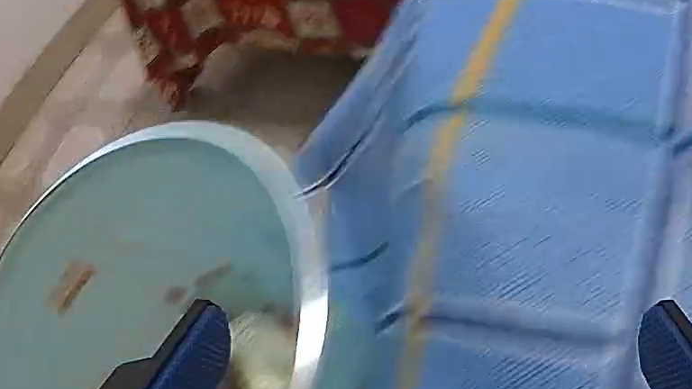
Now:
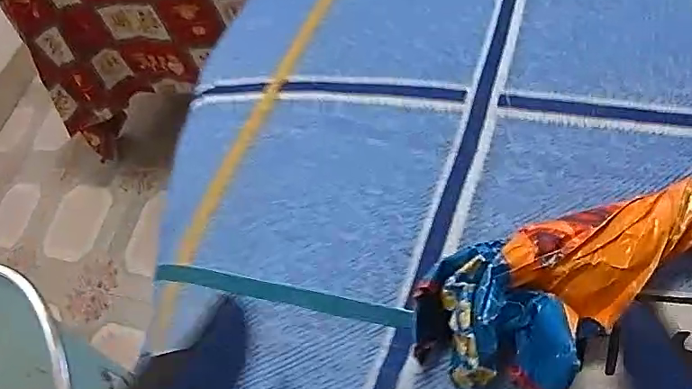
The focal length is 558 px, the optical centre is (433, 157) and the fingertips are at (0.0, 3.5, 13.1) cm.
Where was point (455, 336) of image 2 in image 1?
out of view
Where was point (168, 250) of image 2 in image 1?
[436, 94]
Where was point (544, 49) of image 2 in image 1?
out of view
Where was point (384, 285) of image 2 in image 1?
[650, 112]
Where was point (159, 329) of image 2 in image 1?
[443, 150]
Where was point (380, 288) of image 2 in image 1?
[648, 114]
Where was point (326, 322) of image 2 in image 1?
[612, 132]
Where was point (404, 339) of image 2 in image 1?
[675, 144]
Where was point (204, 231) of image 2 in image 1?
[485, 75]
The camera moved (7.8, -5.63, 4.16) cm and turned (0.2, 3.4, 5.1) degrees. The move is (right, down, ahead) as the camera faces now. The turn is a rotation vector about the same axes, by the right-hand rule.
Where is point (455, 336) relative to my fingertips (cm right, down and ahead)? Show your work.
In image 1: out of view, so can't triangulate
Depth ≈ 11.7 cm
Right of the camera ≈ 0.5 cm
Down from the camera ≈ 3.9 cm
Offset = (right, down, depth) - fingertips = (0.5, 3.9, 11.7) - (0.0, 3.5, 13.1) = (0.5, 0.4, -1.4) cm
Between the fingers? yes
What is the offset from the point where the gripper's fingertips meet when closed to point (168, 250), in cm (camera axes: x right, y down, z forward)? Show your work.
In image 1: (436, 94)
Lens distortion: too large to triangulate
Depth ≈ 17.4 cm
Right of the camera ≈ -9.1 cm
Down from the camera ≈ 3.2 cm
Offset = (right, down, depth) - fingertips = (-9.1, 3.2, 17.4) - (0.0, 3.5, 13.1) = (-9.1, -0.3, 4.3) cm
Between the fingers? no
